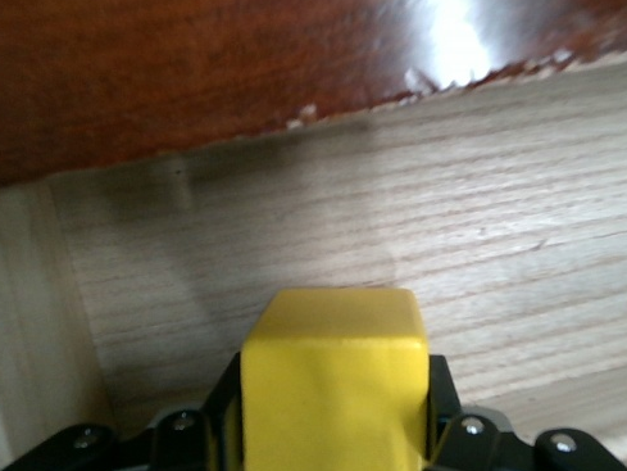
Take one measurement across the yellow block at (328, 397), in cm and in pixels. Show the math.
True size ≈ 4.8 cm
Endpoints: (242, 397), (426, 397)
Apparent size = 426 − 242 = 184 px
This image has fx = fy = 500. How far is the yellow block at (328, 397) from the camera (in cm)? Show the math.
Depth = focal length × true size ÷ apparent size = 500 × 4.8 ÷ 184 = 13.0 cm
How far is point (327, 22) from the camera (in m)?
0.092
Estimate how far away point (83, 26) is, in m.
0.088
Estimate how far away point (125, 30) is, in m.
0.088
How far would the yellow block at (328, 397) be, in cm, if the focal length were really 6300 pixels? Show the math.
Depth = focal length × true size ÷ apparent size = 6300 × 4.8 ÷ 184 = 164.3 cm
